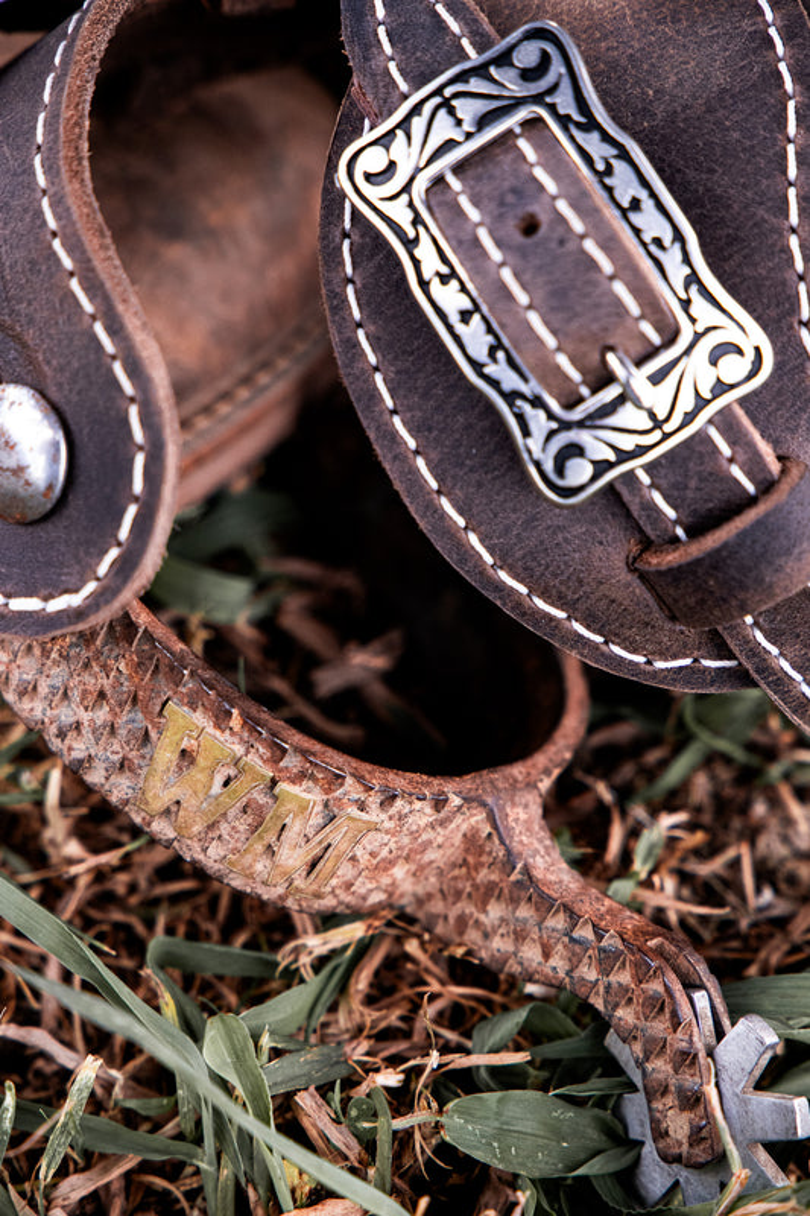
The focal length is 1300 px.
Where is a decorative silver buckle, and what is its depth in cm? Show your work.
Location: (645, 218)
Endpoints: (435, 81), (672, 446)
Size in the image = √((672 − 435)² + (446 − 81)²) = 435 px
True size ≈ 5.5 cm
Depth = focal length × true size ÷ size in the image = 1300 × 5.5 ÷ 435 = 16.4 cm
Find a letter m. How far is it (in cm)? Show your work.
Location: (295, 847)
Endpoints: (230, 865), (377, 824)
Size in the image = √((377 − 230)² + (865 − 824)²) = 153 px
True size ≈ 2.1 cm
Depth = focal length × true size ÷ size in the image = 1300 × 2.1 ÷ 153 = 17.8 cm
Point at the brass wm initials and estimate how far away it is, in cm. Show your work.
Location: (221, 798)
Endpoints: (157, 753), (336, 868)
Size in the image = √((336 − 157)² + (868 − 753)²) = 213 px
True size ≈ 2.9 cm
Depth = focal length × true size ÷ size in the image = 1300 × 2.9 ÷ 213 = 17.7 cm
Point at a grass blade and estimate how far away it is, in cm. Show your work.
Location: (248, 1083)
Endpoints: (218, 1014), (294, 1207)
Size in the image = √((294 − 218)² + (1207 − 1014)²) = 207 px
True size ≈ 2.8 cm
Depth = focal length × true size ÷ size in the image = 1300 × 2.8 ÷ 207 = 17.6 cm
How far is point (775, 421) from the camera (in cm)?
17.6
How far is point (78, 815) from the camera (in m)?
0.225
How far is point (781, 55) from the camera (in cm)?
17.5
